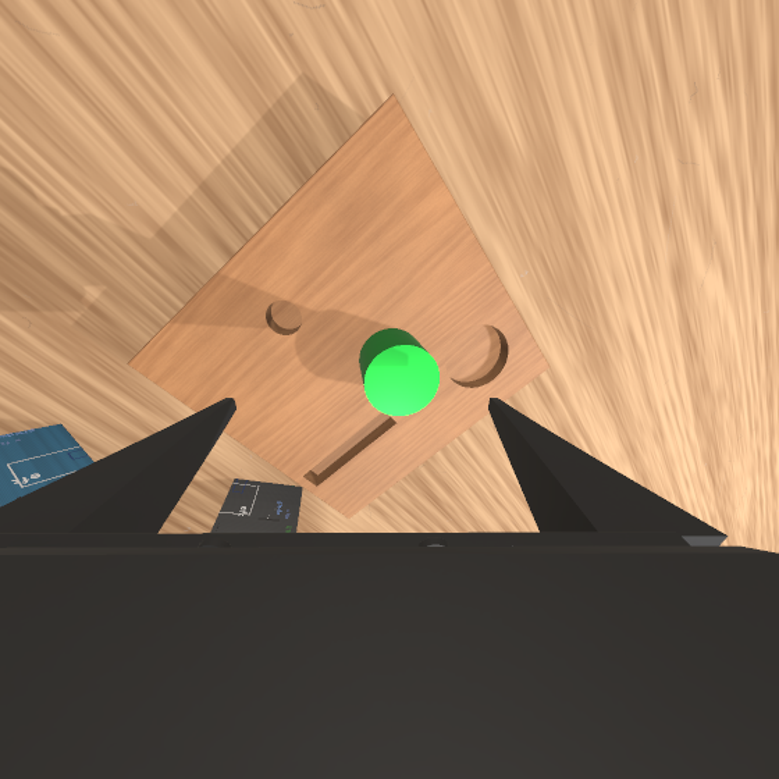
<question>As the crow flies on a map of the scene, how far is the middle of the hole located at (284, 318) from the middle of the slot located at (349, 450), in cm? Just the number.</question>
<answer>8.5</answer>
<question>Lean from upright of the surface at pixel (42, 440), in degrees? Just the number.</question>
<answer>0</answer>
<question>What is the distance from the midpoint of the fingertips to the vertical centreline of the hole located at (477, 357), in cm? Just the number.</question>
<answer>7.0</answer>
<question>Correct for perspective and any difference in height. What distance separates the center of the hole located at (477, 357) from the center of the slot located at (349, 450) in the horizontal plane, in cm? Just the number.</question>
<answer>9.4</answer>
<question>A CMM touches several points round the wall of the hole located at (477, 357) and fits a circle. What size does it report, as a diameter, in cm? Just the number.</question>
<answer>3.8</answer>
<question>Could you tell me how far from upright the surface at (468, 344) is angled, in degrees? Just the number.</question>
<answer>90</answer>
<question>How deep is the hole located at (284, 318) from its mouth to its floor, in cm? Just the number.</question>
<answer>1.3</answer>
